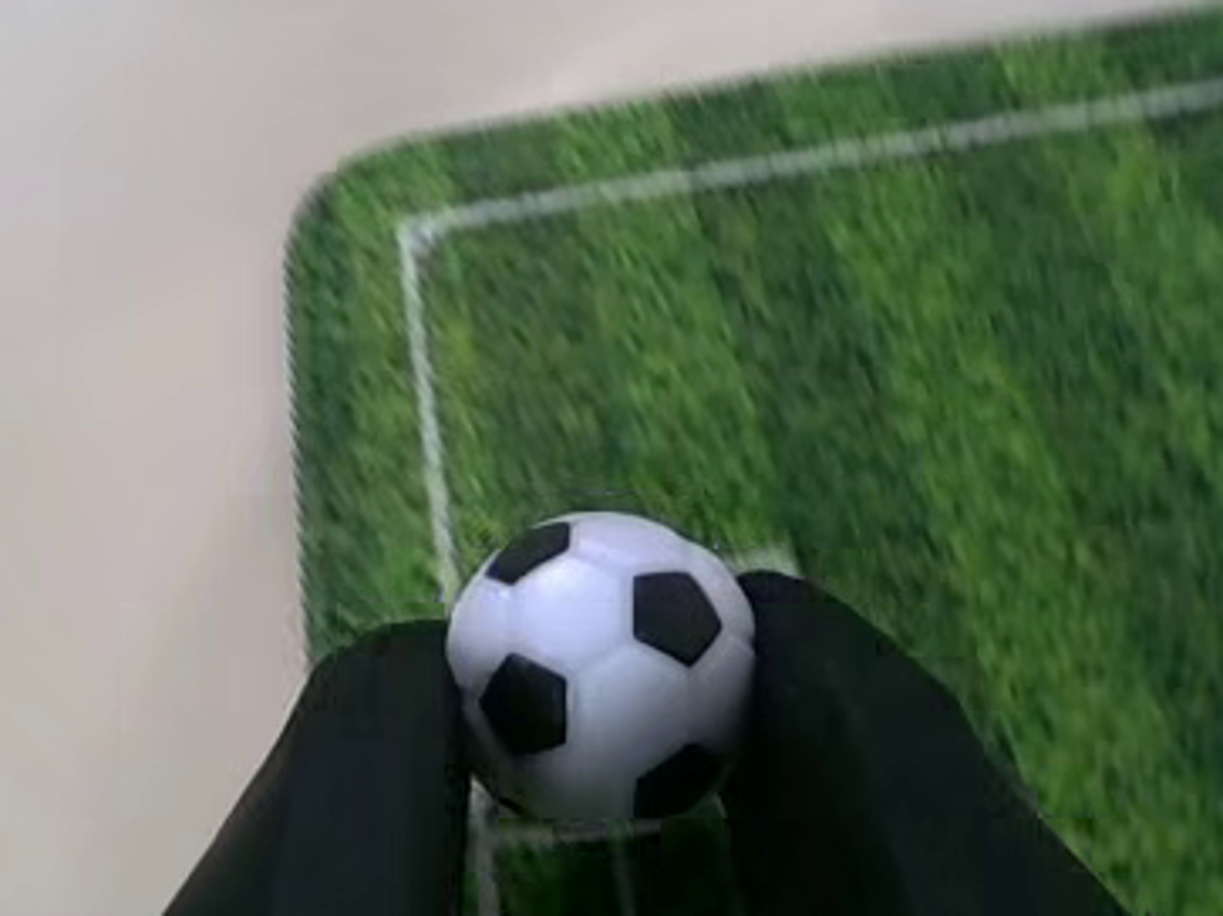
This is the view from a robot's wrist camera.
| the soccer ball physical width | 0.7 inches |
